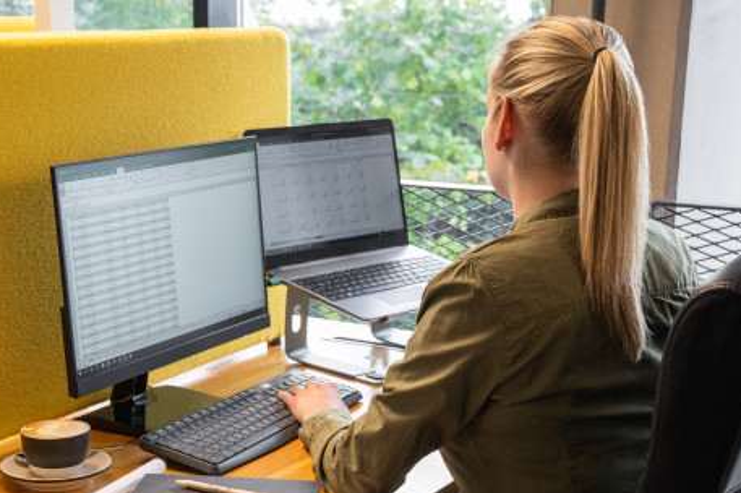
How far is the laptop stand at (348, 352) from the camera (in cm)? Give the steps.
Edges: (286, 296), (402, 354)
True size ≈ 20.5 cm
Size in pixels = √((402 − 286)² + (354 − 296)²) = 130 px
Focal length ≈ 1160 px
Distance from the camera = focal length × true size ÷ size in pixels = 1160 × 20.5 ÷ 130 = 182.9 cm
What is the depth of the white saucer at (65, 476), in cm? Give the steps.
Edges: (0, 471), (111, 466)
True size ≈ 12.3 cm
Size in pixels = √((111 − 0)² + (471 − 466)²) = 111 px
Distance from the camera = focal length × true size ÷ size in pixels = 1160 × 12.3 ÷ 111 = 128.5 cm
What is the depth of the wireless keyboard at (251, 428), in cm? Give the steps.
Edges: (172, 462), (347, 385)
True size ≈ 23.5 cm
Size in pixels = √((347 − 172)² + (462 − 385)²) = 191 px
Distance from the camera = focal length × true size ÷ size in pixels = 1160 × 23.5 ÷ 191 = 142.7 cm
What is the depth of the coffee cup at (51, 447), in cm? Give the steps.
Edges: (21, 446), (89, 446)
True size ≈ 7.5 cm
Size in pixels = 89 − 21 = 68 px
Distance from the camera = focal length × true size ÷ size in pixels = 1160 × 7.5 ÷ 68 = 127.9 cm
